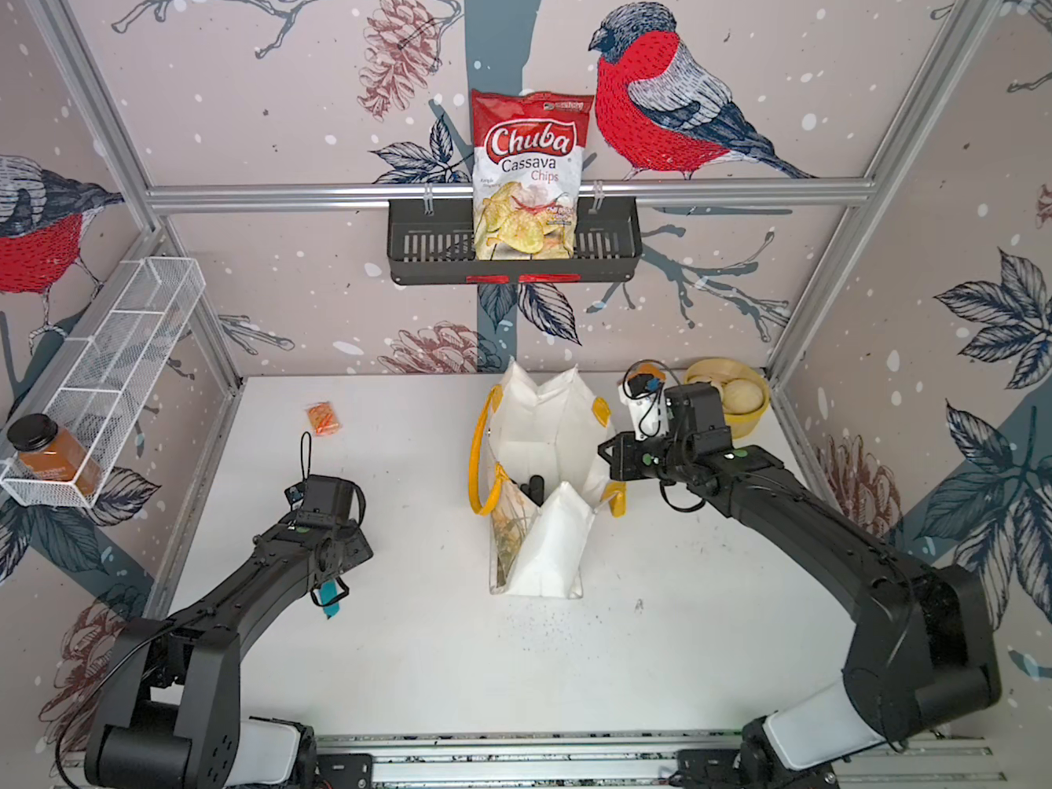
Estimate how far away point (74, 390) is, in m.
0.750
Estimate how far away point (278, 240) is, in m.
1.045
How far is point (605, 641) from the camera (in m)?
0.874
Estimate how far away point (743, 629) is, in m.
0.865
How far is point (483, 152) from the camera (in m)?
0.871
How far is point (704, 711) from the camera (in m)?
0.815
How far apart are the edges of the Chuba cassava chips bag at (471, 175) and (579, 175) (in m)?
0.165
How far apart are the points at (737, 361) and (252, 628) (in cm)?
107.0
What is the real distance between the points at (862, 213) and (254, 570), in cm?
107.9
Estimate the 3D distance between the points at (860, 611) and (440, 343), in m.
0.917
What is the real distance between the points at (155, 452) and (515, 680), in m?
0.726
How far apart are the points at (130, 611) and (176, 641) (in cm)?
56.8
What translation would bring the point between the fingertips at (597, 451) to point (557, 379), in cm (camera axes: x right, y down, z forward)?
-5.8, -11.3, 2.8
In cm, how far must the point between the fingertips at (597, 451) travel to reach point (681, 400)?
21.5
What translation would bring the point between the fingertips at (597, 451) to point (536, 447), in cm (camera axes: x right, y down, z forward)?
-7.3, 0.3, 21.0
